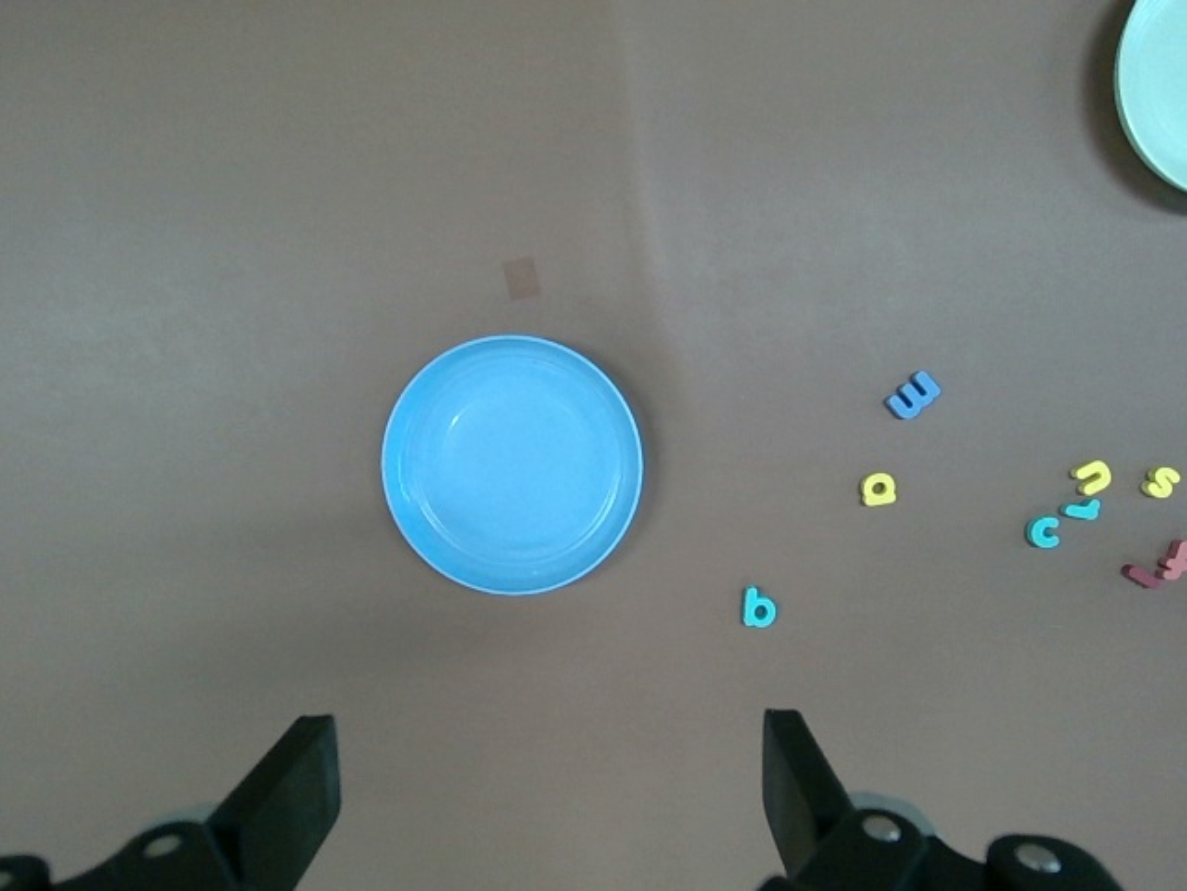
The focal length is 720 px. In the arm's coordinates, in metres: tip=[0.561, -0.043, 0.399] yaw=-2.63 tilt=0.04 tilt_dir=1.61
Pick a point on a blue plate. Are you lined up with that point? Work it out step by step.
Blue plate: pixel (512, 450)
Spot straight below the gripper: (595, 472)
Error right in the picture ≈ -0.063 m
Error up in the picture ≈ 0.018 m
Picture right, in the arm's axes = (cos(yaw), sin(yaw)) = (cos(-2.63), sin(-2.63)) = (-0.872, -0.490)
Picture up, in the arm's axes = (-sin(yaw), cos(yaw)) = (0.490, -0.872)
Move = error right * picture right + error up * picture up = -0.063 * (-0.872, -0.490) + 0.018 * (0.490, -0.872) = (0.064, 0.015) m
Target = tip + move = (0.561, -0.043) + (0.064, 0.015) = (0.625, -0.028) m
Distance to move = sqrt(0.064^2 + 0.015^2) = 0.066 m
Lined up (within 0.02 m)? 0.066 >= 0.02, so no
